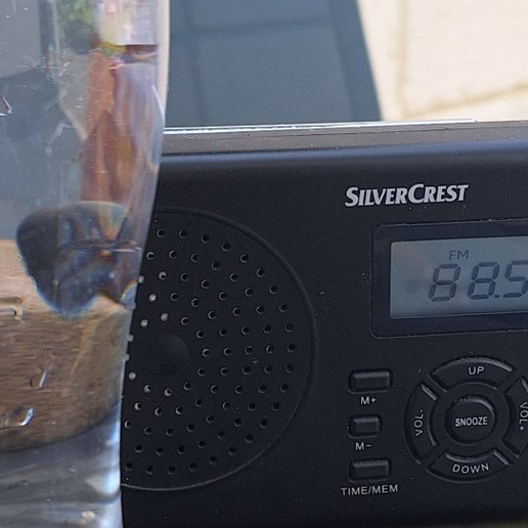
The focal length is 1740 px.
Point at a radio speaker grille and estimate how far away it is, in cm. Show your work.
Location: (210, 353)
Endpoints: (187, 486), (231, 225)
Span in the image = √((231 - 187)² + (486 - 225)²) = 265 px
Physical span ≈ 5.1 cm
Depth = focal length × physical span / span in the image = 1740 × 5.1 / 265 = 33.5 cm
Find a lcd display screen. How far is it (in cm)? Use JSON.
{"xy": [474, 274], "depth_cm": 34.0}
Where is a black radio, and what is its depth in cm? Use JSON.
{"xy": [377, 325], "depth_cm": 33.8}
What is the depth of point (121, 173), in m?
0.285
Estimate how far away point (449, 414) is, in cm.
34.1
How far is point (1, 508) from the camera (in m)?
0.283
